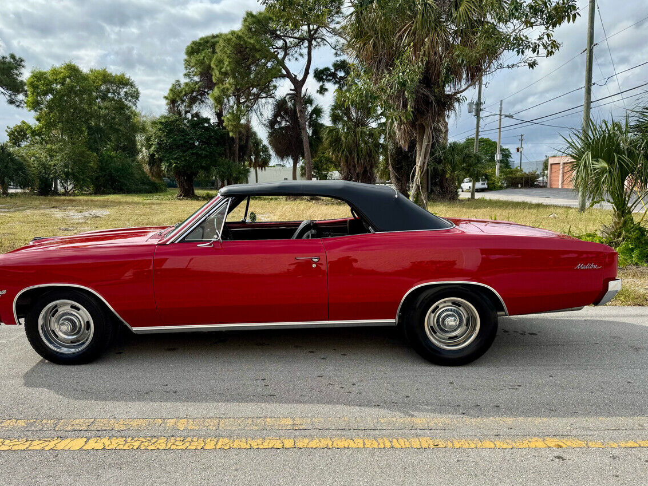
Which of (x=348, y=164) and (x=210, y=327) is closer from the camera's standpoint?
(x=210, y=327)

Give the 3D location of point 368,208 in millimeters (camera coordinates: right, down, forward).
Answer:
(369, -285, 4345)

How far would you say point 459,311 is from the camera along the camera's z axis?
4.17 m

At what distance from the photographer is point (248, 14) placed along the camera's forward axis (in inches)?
1170

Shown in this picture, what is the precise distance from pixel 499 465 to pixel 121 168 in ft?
161

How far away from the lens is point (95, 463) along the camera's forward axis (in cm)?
275

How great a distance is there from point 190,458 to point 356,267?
1.87 meters

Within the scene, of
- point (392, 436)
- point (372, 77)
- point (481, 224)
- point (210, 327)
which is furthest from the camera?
point (372, 77)

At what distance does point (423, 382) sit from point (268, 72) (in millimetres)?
29455

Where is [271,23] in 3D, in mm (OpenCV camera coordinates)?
(-2972, -12428, 29512)

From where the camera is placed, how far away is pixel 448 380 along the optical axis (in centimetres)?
389

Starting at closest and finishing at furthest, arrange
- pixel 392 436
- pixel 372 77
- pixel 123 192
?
pixel 392 436
pixel 372 77
pixel 123 192

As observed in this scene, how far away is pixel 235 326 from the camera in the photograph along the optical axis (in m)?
4.16

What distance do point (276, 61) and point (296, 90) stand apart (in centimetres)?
212

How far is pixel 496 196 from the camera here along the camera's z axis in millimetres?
37926

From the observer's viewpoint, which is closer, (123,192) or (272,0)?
(272,0)

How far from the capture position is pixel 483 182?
2143 inches

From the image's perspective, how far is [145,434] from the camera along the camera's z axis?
3.07 m

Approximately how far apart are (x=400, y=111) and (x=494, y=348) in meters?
8.84

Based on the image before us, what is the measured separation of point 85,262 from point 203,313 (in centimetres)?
100

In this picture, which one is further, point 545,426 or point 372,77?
point 372,77

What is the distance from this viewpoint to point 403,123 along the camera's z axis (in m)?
13.7

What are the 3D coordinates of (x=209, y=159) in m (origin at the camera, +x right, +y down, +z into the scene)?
(-7.88, -5.72, 35.70)
